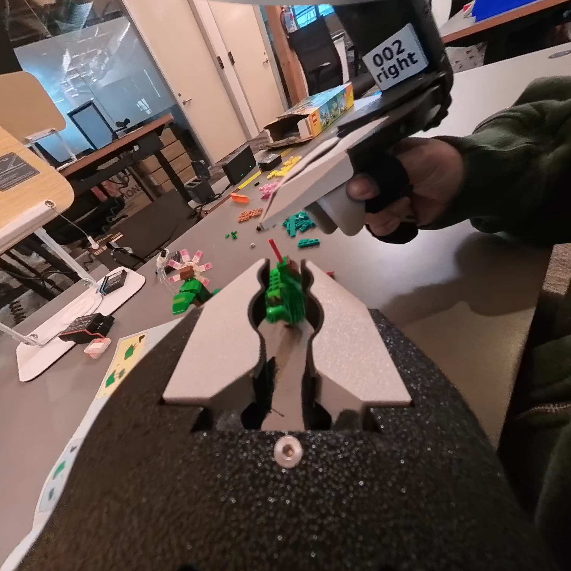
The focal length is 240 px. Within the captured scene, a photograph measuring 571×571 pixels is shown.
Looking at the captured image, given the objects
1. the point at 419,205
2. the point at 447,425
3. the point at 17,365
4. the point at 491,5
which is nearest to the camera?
the point at 447,425

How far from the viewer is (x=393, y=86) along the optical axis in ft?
0.626

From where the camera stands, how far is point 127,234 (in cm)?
57.8

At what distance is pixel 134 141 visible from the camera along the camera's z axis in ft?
4.849

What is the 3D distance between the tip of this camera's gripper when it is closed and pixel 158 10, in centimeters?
487.9

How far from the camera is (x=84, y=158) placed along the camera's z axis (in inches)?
51.18

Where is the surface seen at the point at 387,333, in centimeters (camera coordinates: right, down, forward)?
(3.6, 1.7, 8.4)

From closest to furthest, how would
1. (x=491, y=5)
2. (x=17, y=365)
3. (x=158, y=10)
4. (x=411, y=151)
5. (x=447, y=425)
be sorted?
(x=447, y=425)
(x=411, y=151)
(x=17, y=365)
(x=491, y=5)
(x=158, y=10)

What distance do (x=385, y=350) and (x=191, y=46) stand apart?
16.528ft

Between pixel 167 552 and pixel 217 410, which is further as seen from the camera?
pixel 217 410

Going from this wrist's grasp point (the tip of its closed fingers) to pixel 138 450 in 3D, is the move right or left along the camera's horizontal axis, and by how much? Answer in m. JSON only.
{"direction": "left", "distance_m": 0.033}

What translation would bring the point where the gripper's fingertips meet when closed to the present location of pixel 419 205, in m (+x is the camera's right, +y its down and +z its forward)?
(0.109, -0.050, 0.044)

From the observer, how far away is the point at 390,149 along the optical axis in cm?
16.9

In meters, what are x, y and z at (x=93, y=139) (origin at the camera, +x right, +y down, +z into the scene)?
(-1.596, -1.210, 1.992)

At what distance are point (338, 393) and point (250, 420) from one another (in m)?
0.164

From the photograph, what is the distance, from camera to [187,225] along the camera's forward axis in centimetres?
59.1

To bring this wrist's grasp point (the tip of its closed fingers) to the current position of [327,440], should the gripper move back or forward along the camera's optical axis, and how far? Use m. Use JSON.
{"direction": "back", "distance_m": 0.101}

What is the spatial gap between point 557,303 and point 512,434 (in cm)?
11.7

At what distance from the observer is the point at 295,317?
0.161 meters

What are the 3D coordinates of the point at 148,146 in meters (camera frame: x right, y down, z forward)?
(-0.871, -0.884, 1.524)

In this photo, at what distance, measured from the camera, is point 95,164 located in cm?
139.9

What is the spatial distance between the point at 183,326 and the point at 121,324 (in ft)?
1.200

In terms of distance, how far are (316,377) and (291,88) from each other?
4.260 meters

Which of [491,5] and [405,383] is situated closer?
[405,383]

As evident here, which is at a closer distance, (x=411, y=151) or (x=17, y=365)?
(x=411, y=151)

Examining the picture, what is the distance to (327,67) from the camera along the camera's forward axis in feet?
7.414

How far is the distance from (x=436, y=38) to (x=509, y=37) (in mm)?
2023
